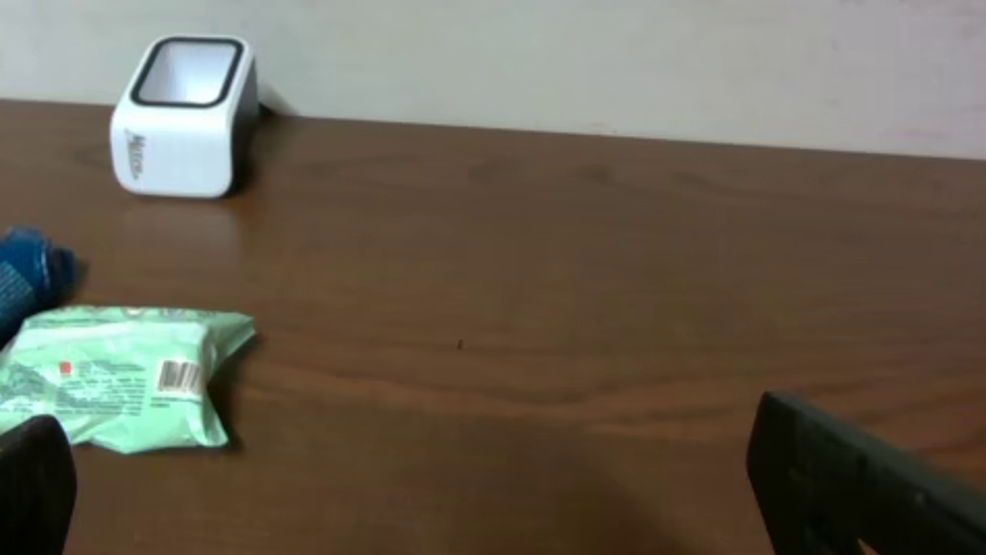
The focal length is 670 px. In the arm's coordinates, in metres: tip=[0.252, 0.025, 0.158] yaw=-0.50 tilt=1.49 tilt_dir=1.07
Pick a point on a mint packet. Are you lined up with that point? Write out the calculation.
Mint packet: pixel (104, 367)
Where the gripper would land if lowered vertically: below the picture
Gap right in the picture ≈ -0.129 m
Gap up in the picture ≈ 0.164 m
Picture right, in the arm's axes = (cos(yaw), sin(yaw)) = (cos(-0.50), sin(-0.50)) = (0.878, -0.479)
Picture up, in the arm's axes = (-sin(yaw), cos(yaw)) = (0.479, 0.878)
Move = gap right × picture right + gap up × picture up = -0.129 × (0.878, -0.479) + 0.164 × (0.479, 0.878) = (-0.035, 0.206) m
Goal = tip + move = (0.252, 0.025) + (-0.035, 0.206) = (0.217, 0.231) m
Distance to move = √((-0.035)² + 0.206²) = 0.209 m
Lined up (within 0.02 m)? 0.209 ≥ 0.02, so no
